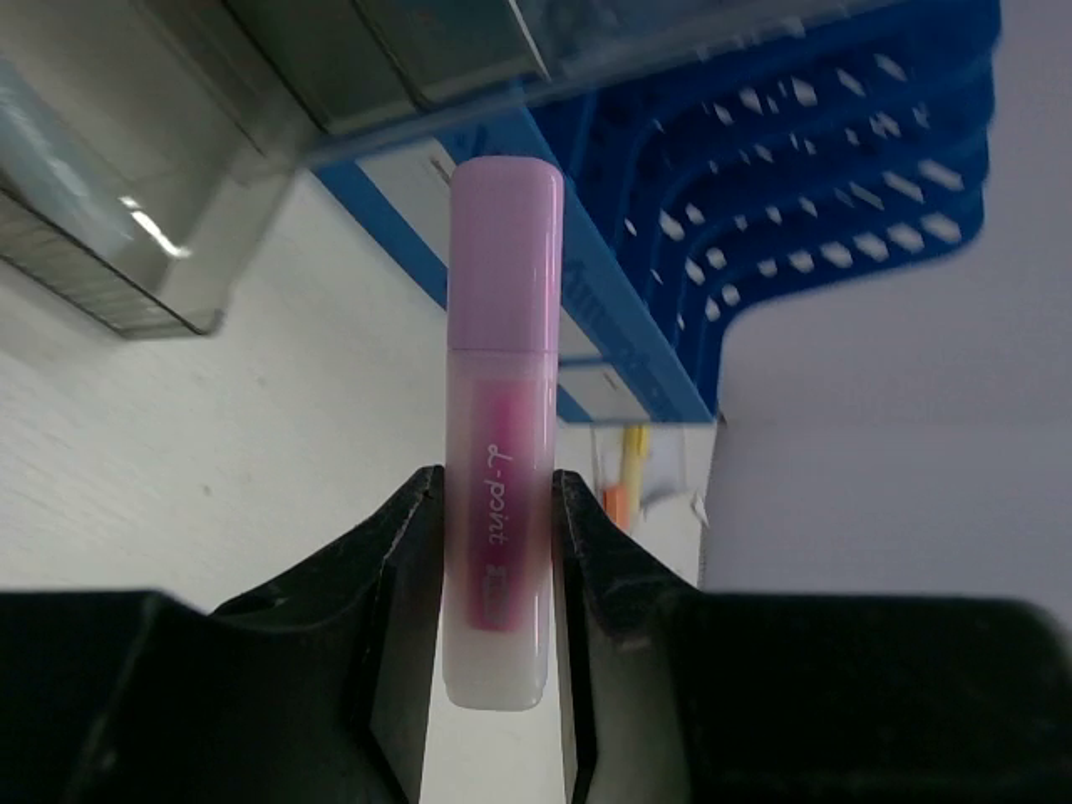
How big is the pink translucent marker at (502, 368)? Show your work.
Real span ≈ 11.8 cm
Endpoints: (496, 709), (507, 156)
Apparent span = √((507 − 496)² + (709 − 156)²) = 553 px
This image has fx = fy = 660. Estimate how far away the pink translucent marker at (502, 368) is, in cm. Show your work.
Distance = focal length × real span ÷ apparent span = 660 × 11.8 ÷ 553 = 14.1 cm
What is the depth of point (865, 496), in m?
0.885
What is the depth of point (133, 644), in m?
0.036
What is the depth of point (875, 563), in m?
0.831
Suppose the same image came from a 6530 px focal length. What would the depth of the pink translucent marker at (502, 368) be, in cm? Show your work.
Distance = focal length × real span ÷ apparent span = 6530 × 11.8 ÷ 553 = 139.3 cm
